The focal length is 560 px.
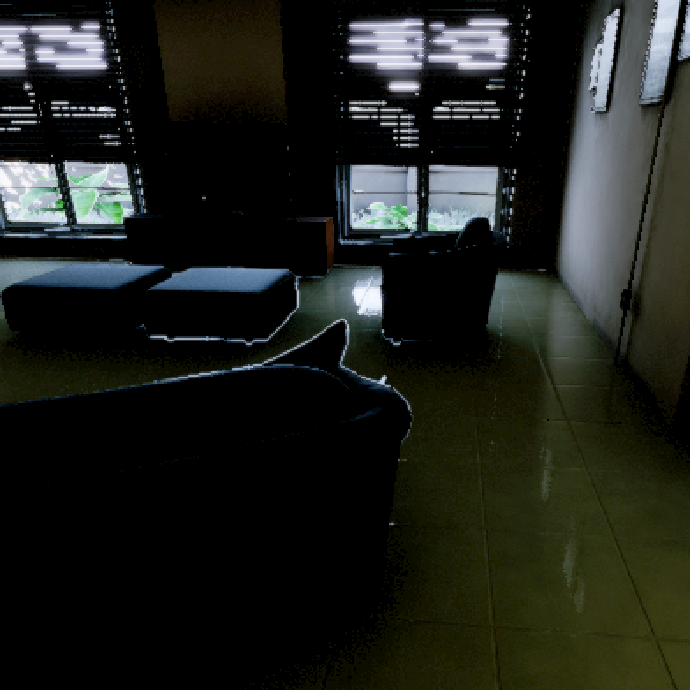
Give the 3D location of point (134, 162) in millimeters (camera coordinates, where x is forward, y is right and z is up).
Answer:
(6937, -2362, 2035)

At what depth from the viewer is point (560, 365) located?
12.4ft

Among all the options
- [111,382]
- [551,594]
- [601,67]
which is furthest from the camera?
[601,67]

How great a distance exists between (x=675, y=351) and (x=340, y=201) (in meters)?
4.55

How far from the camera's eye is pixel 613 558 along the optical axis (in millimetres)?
1953

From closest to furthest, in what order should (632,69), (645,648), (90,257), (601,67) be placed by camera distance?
1. (645,648)
2. (632,69)
3. (601,67)
4. (90,257)

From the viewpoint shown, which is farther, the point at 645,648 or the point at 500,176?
the point at 500,176

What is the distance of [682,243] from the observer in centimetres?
289

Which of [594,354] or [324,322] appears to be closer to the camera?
[594,354]

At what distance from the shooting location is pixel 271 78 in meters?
6.34

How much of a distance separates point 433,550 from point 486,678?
0.57 m

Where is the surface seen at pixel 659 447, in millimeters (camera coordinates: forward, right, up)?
(2686, 1599, -526)

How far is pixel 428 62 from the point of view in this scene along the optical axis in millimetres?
6036

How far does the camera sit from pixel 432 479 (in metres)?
2.51

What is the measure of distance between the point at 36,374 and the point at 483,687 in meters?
3.47

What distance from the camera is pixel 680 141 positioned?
9.93ft

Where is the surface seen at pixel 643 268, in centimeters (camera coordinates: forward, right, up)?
(345, 189, 47)

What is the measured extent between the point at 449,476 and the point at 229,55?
18.0 ft

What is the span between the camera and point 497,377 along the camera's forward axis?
3.60 m

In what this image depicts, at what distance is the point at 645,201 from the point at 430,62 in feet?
11.3

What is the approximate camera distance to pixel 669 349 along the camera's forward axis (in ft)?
9.63

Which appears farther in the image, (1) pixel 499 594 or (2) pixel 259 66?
(2) pixel 259 66

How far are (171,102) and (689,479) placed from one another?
6298 millimetres
